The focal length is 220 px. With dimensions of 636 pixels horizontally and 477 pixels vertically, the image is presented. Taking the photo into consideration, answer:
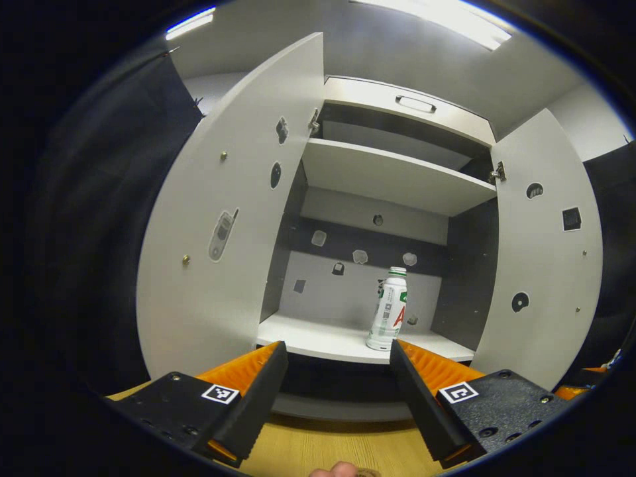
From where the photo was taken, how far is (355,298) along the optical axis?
60.9cm

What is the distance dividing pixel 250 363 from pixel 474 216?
24.47 inches

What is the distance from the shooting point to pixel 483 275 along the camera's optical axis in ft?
1.25

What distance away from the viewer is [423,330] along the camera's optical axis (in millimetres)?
568

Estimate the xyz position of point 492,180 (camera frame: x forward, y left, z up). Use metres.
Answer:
(0.372, -0.424, 0.168)

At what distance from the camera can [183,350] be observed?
126 mm

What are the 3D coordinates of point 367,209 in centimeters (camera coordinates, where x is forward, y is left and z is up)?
(64.4, -15.3, 10.6)

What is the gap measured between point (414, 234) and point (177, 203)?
64.7 cm

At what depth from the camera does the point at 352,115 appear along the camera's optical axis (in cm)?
45.8

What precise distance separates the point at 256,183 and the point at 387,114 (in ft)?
1.33

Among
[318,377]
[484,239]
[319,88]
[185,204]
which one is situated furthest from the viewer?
[318,377]

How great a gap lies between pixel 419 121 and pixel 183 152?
0.52m

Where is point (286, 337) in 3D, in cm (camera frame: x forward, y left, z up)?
(37.3, 6.7, -22.0)

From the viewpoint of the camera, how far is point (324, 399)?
38.0 cm

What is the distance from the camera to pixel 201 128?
11.5cm

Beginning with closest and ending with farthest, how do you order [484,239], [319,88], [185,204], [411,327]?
1. [185,204]
2. [319,88]
3. [484,239]
4. [411,327]

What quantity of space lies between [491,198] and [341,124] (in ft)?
1.52

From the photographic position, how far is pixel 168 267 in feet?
0.38

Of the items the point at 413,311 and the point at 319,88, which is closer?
the point at 319,88

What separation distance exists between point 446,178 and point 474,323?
39.6 cm

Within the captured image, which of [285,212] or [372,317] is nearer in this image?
[285,212]

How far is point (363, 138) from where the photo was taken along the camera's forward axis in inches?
21.79

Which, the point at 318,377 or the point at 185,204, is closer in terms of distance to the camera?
the point at 185,204
